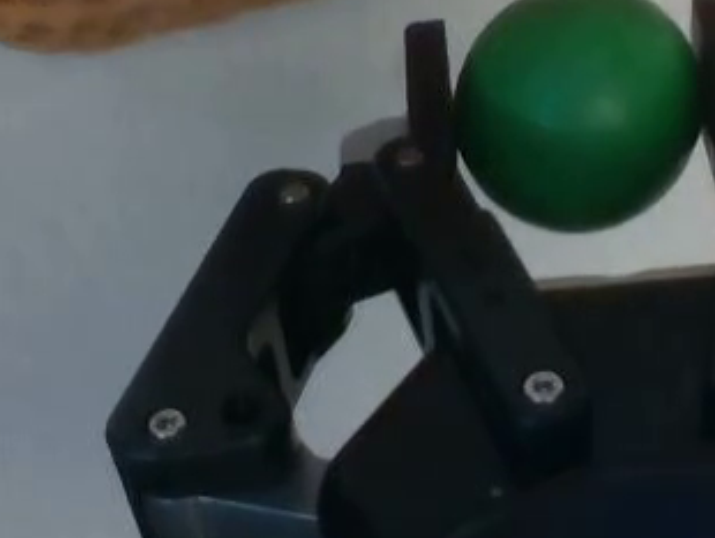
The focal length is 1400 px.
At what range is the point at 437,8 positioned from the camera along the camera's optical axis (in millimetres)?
411

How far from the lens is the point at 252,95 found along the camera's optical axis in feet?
1.422

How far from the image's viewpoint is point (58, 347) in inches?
19.85

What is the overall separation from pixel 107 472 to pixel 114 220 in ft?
0.403

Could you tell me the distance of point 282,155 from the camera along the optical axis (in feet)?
1.465

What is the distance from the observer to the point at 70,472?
0.545m

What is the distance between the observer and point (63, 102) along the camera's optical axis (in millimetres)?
439

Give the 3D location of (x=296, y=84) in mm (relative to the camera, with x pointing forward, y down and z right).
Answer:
(430, -57, -19)

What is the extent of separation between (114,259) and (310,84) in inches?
3.88

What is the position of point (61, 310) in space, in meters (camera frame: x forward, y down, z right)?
(0.493, 0.014, -0.103)

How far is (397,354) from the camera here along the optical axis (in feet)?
1.632

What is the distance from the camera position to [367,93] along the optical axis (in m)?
0.430
